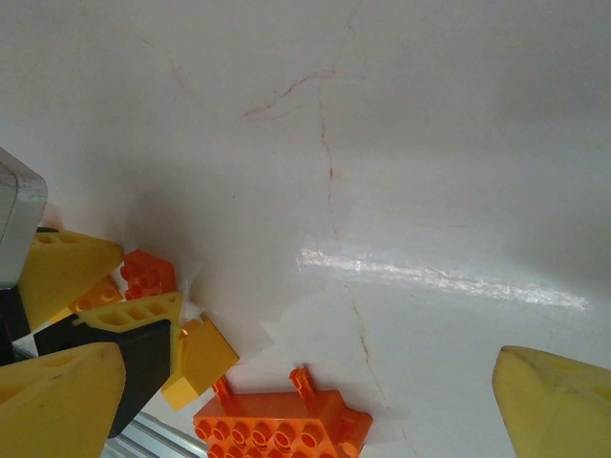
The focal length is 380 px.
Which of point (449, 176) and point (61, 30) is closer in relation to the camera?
point (449, 176)

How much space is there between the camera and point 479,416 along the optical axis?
0.467ft

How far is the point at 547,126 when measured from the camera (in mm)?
103

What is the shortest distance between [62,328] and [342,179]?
0.406 feet

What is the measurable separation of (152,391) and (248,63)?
0.154 meters

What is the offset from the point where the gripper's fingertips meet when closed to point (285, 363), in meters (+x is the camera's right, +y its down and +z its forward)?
(-0.010, 0.034, 0.095)

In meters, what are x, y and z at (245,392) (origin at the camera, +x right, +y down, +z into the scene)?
(-0.033, 0.094, 0.214)

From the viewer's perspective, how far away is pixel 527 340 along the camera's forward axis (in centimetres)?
12.4

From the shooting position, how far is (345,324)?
0.161 meters

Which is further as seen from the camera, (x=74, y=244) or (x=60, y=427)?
(x=74, y=244)

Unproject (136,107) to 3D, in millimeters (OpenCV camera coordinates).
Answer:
(-83, -60, 185)

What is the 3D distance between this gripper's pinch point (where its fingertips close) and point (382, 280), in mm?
61

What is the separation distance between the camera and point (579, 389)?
0.069m

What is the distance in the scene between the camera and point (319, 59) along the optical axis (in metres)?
0.130

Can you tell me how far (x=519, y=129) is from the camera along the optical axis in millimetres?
107

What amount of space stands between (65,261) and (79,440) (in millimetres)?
152

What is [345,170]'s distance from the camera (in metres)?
0.138

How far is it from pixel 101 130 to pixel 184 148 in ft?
0.209

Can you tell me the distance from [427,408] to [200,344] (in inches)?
4.47

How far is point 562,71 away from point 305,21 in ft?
0.261

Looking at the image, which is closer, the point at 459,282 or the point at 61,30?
the point at 459,282

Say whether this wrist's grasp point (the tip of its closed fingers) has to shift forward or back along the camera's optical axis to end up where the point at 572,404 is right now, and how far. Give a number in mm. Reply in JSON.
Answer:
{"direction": "back", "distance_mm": 26}

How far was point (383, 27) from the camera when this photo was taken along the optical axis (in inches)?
4.58

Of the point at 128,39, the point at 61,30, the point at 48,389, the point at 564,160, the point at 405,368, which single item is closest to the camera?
the point at 48,389

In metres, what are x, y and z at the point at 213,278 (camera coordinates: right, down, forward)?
(-0.047, 0.026, 0.196)

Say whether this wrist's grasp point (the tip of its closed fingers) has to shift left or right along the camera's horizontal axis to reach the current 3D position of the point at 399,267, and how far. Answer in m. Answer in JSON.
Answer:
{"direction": "right", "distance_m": 0.034}

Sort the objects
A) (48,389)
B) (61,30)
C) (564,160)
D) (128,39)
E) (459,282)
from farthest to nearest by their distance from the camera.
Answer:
(61,30)
(128,39)
(459,282)
(564,160)
(48,389)
